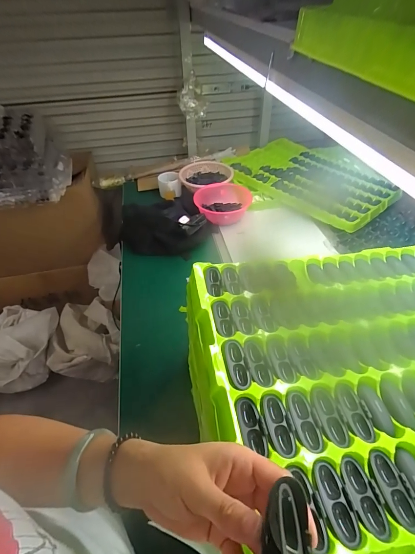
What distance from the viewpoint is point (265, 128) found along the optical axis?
4.694ft

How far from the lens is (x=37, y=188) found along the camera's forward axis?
1.064 metres

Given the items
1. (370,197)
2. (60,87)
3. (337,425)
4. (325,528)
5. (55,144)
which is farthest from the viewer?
(55,144)

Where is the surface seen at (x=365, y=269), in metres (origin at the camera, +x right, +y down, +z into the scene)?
(0.288, -0.013, 0.550)

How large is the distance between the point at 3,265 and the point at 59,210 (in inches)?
15.17

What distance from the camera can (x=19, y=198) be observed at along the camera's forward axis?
1.082 m

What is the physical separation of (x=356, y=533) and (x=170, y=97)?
1.484m

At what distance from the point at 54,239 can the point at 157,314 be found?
2.749 ft

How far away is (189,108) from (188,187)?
1.133ft

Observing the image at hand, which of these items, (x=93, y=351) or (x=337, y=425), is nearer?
(x=337, y=425)

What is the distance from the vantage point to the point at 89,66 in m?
1.205

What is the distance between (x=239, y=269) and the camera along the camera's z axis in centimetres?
52.1

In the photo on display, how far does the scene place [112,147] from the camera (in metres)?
1.455

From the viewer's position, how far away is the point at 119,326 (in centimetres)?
124.8

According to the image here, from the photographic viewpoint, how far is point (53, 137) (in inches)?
54.51

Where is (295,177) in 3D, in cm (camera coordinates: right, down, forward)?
(33.3, -37.5, 114.0)

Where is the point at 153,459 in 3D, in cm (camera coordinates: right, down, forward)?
(-4.3, 14.4, 23.8)

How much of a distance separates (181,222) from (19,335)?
0.888m

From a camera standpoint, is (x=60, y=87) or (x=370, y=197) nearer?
(x=370, y=197)

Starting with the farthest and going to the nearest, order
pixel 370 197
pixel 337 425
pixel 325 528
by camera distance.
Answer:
1. pixel 370 197
2. pixel 337 425
3. pixel 325 528

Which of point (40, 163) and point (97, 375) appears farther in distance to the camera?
point (97, 375)

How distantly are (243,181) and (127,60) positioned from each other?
0.708 metres

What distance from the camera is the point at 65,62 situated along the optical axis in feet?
3.918
